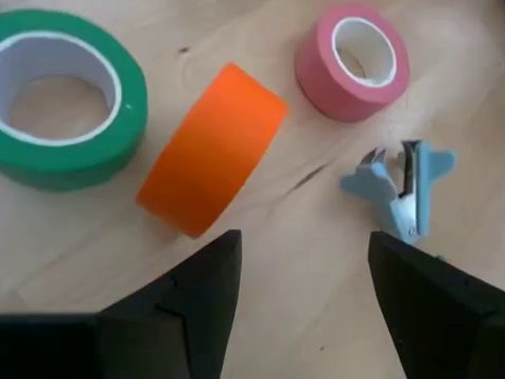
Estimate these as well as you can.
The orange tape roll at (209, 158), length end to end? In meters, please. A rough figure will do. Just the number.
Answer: 0.05
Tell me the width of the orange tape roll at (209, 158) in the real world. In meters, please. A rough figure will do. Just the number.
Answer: 0.02
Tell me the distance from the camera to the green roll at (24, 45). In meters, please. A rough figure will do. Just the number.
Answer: 0.12
